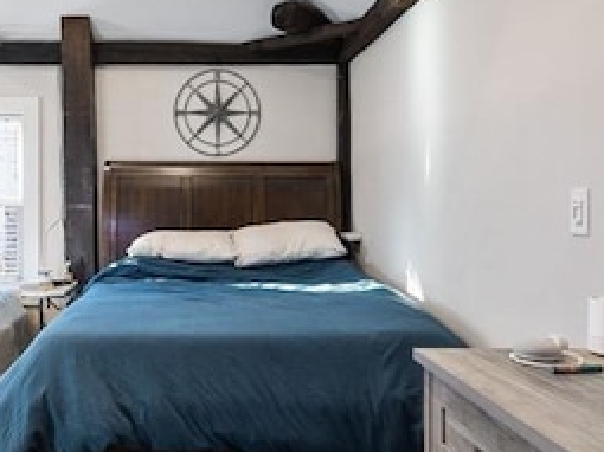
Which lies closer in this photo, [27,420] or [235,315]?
[27,420]

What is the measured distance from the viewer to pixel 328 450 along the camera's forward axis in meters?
2.31

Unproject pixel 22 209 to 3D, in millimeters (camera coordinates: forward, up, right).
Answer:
(4749, 119, -2046)

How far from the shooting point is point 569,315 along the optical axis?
1.99m

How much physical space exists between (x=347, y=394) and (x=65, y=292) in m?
2.42

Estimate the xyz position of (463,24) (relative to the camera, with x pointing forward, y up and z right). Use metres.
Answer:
(2.76, 0.79, 0.62)

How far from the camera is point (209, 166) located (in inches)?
185

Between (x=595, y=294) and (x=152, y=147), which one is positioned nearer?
(x=595, y=294)

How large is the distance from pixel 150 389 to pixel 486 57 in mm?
1682

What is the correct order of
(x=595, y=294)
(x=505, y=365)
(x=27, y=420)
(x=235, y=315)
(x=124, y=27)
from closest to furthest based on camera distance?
1. (x=505, y=365)
2. (x=595, y=294)
3. (x=27, y=420)
4. (x=235, y=315)
5. (x=124, y=27)

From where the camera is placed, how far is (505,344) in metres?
2.39

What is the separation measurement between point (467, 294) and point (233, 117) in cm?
266

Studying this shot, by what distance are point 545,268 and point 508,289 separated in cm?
27

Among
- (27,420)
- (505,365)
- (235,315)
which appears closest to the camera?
(505,365)

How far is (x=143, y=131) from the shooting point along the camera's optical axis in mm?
4809

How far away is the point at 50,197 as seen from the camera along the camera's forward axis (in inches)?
188

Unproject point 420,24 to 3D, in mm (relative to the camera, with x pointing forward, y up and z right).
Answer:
(3298, 953, 541)

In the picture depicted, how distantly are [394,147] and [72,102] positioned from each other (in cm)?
232

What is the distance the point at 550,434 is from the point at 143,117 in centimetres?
422

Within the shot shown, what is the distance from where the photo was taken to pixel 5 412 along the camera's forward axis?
2.25m

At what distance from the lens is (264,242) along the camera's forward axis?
4.20 metres

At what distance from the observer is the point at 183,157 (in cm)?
484
